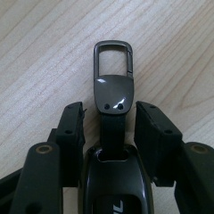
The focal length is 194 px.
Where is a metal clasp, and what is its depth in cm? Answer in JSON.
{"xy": [113, 53], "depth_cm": 11.3}
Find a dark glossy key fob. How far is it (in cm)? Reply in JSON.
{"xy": [116, 183], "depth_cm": 8.3}
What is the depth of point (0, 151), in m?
0.120
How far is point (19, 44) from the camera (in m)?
0.114
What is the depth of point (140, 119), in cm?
8.8
